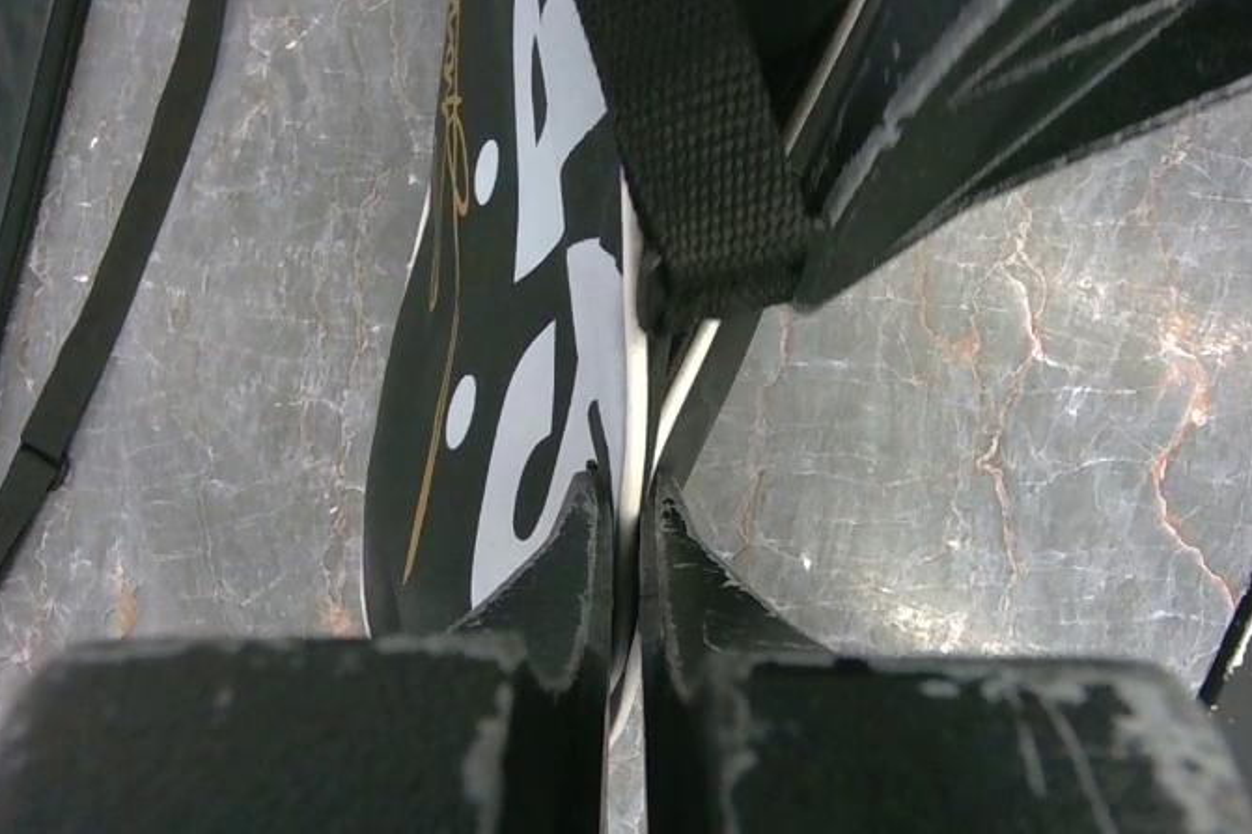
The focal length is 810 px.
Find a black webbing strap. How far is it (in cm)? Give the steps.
Pixel: (713, 185)
Endpoints: (616, 134), (767, 100)
Span in the image = √((767 - 616)² + (134 - 100)²) = 155 px
Physical span ≈ 1.9 cm
Distance = focal length · physical span / span in the image = 810 · 1.9 / 155 = 9.9 cm
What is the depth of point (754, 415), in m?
0.33
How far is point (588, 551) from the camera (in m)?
0.10
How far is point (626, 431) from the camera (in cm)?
12.3
